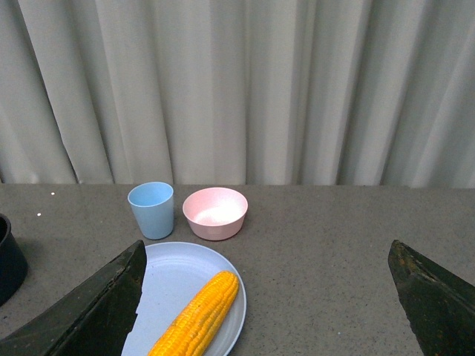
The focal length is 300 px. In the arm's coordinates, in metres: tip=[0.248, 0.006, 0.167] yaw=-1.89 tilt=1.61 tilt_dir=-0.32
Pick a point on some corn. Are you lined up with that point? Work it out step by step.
Corn: at (187, 337)
Going straight down, the gripper lands: below the image
Gap right in the image ≈ -0.070 m
Gap up in the image ≈ 0.126 m
Image right, in the arm's axes = (cos(yaw), sin(yaw)) = (cos(-1.89), sin(-1.89)) = (-0.314, -0.949)
Image up, in the arm's axes = (-sin(yaw), cos(yaw)) = (0.949, -0.314)
Move = gap right * image right + gap up * image up = -0.070 * (-0.314, -0.949) + 0.126 * (0.949, -0.314) = (0.142, 0.027) m
Target = tip + move = (0.248, 0.006) + (0.142, 0.027) = (0.390, 0.033) m
Distance to move = sqrt(0.142^2 + 0.027^2) = 0.145 m
Lined up (within 0.02 m)? 0.145 >= 0.02, so no
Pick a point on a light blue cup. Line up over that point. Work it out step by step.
Light blue cup: at (152, 213)
Going straight down, the gripper lands: below the image
Gap right in the image ≈ -0.159 m
Gap up in the image ≈ 0.340 m
Image right, in the arm's axes = (cos(yaw), sin(yaw)) = (cos(-1.89), sin(-1.89)) = (-0.314, -0.949)
Image up, in the arm's axes = (-sin(yaw), cos(yaw)) = (0.949, -0.314)
Move = gap right * image right + gap up * image up = -0.159 * (-0.314, -0.949) + 0.340 * (0.949, -0.314) = (0.373, 0.044) m
Target = tip + move = (0.248, 0.006) + (0.373, 0.044) = (0.621, 0.050) m
Distance to move = sqrt(0.373^2 + 0.044^2) = 0.376 m
Lined up to begin with (within 0.02 m)? 0.376 >= 0.02, so no
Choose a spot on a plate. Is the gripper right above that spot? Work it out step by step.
Plate: at (180, 267)
Going straight down, the gripper lands: below the image
Gap right in the image ≈ -0.107 m
Gap up in the image ≈ 0.275 m
Image right, in the arm's axes = (cos(yaw), sin(yaw)) = (cos(-1.89), sin(-1.89)) = (-0.314, -0.949)
Image up, in the arm's axes = (-sin(yaw), cos(yaw)) = (0.949, -0.314)
Move = gap right * image right + gap up * image up = -0.107 * (-0.314, -0.949) + 0.275 * (0.949, -0.314) = (0.295, 0.015) m
Target = tip + move = (0.248, 0.006) + (0.295, 0.015) = (0.543, 0.021) m
Distance to move = sqrt(0.295^2 + 0.015^2) = 0.295 m
Lined up (within 0.02 m)? 0.295 >= 0.02, so no
